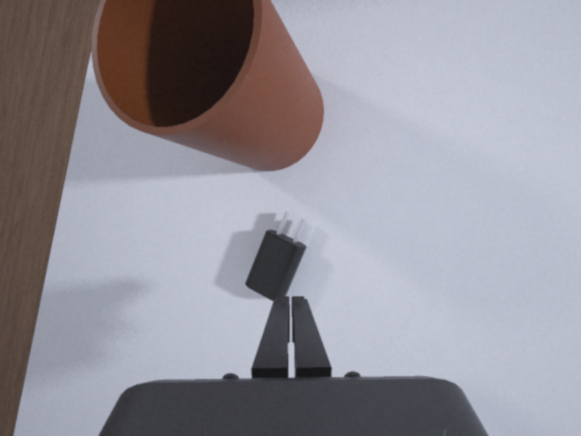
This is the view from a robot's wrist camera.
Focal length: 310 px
- pixel (237,319) compared to pixel (61,356), nearer: pixel (237,319)
- estimated depth of the plug at (276,262) (millimeters): 202
- farthest of pixel (33,163) and the mug at (196,68): pixel (33,163)
